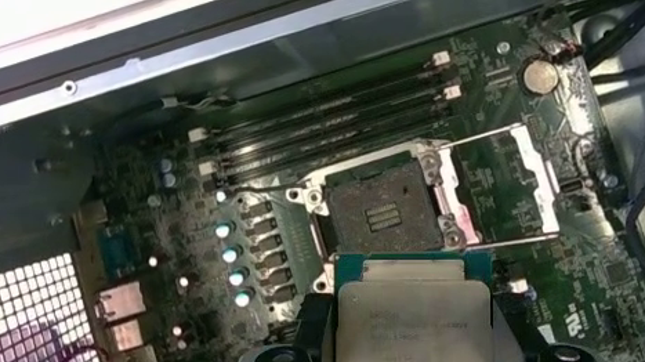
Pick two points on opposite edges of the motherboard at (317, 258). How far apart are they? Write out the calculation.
Real span ≈ 30.3 cm
Opposite edges: (101, 312), (623, 182)
Apparent span = √((623 − 101)² + (312 − 182)²) = 538 px
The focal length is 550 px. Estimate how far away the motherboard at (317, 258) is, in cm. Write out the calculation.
Depth = focal length × real span ÷ apparent span = 550 × 30.3 ÷ 538 = 31.0 cm
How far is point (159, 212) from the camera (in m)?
0.33
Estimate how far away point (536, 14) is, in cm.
32.3
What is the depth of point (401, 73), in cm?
32.7
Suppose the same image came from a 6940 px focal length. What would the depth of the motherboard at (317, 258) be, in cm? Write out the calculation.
Depth = focal length × real span ÷ apparent span = 6940 × 30.3 ÷ 538 = 390.9 cm
